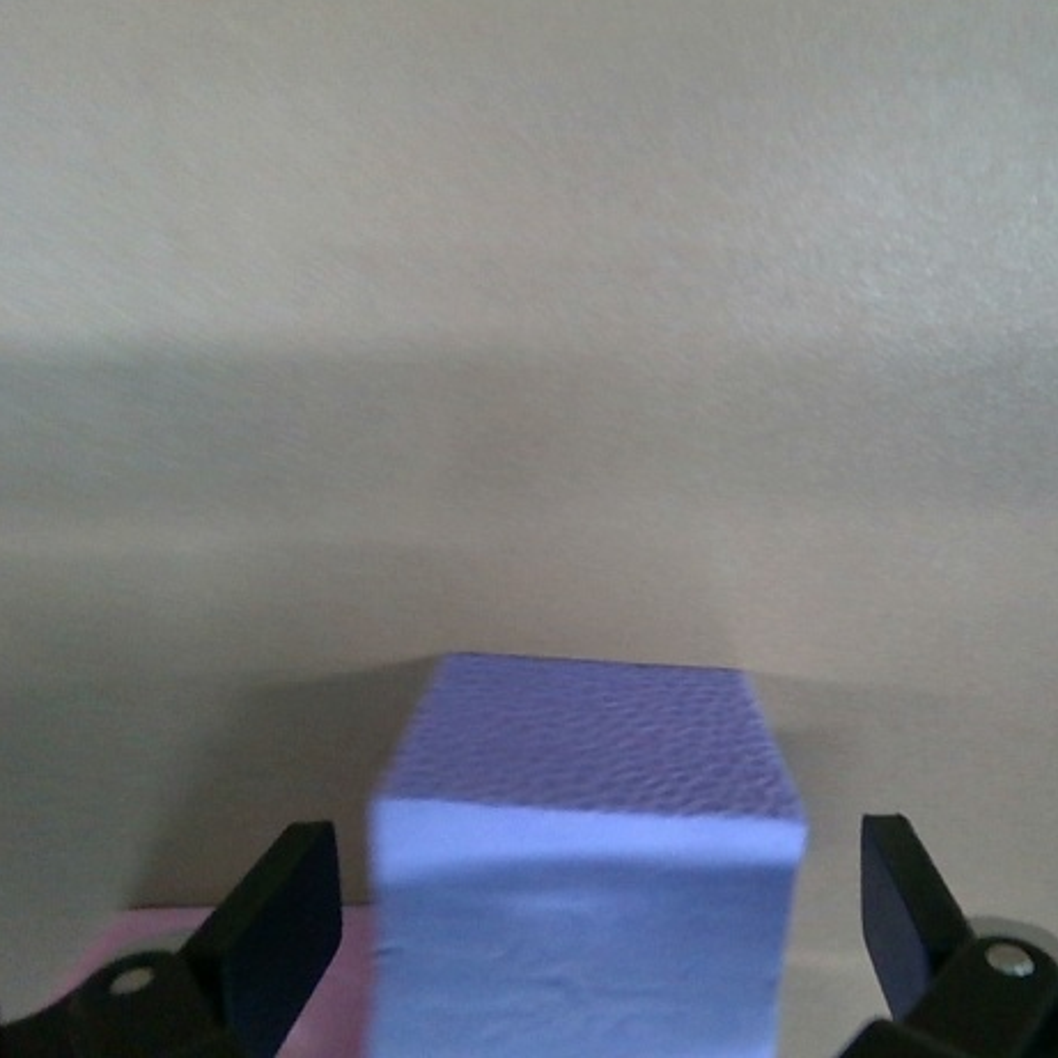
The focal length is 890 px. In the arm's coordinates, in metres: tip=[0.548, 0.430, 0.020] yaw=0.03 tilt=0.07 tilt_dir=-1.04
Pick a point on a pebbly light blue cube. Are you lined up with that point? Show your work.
Pebbly light blue cube: at (590, 829)
Where the gripper would land: (601, 833)
Error right in the image ≈ 0.000 m
Error up in the image ≈ 0.023 m
Image right, in the arm's axes = (cos(yaw), sin(yaw)) = (cos(0.03), sin(0.03)) = (1.000, 0.030)
Image up, in the arm's axes = (-sin(yaw), cos(yaw)) = (-0.030, 1.000)
Move = error right × image right + error up × image up = 0.000 × (1.000, 0.030) + 0.023 × (-0.030, 1.000) = (-0.001, 0.023) m
Goal = tip + move = (0.548, 0.430) + (-0.001, 0.023) = (0.547, 0.453) m
Distance to move = √((-0.001)² + 0.023²) = 0.023 m
Lined up (within 0.02 m)? 0.023 ≥ 0.02, so no
